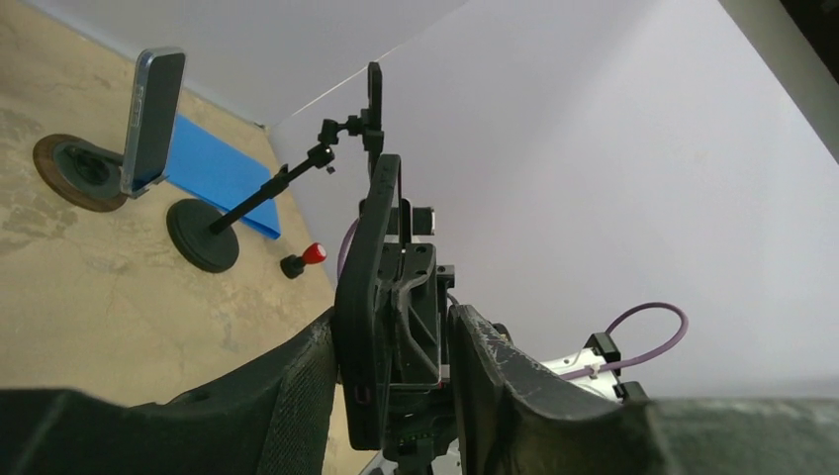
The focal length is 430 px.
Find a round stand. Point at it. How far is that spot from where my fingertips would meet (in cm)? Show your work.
Where the fingertips would meet: pixel (403, 313), depth ~ 14.8 cm
Round stand: pixel (208, 249), depth ~ 56.4 cm
Ahead = object depth - fingertip depth = 56.4 - 14.8 = 41.6 cm
Right of the fingertips ~ -28.2 cm
Down from the fingertips ~ -1.4 cm
Straight-line distance = sqrt(ahead**2 + right**2 + down**2) = sqrt(41.6**2 + (-28.2)**2 + (-1.4)**2) = 50.3 cm
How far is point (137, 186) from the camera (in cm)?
43.9
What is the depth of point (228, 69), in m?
0.783
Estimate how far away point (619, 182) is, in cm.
80.2
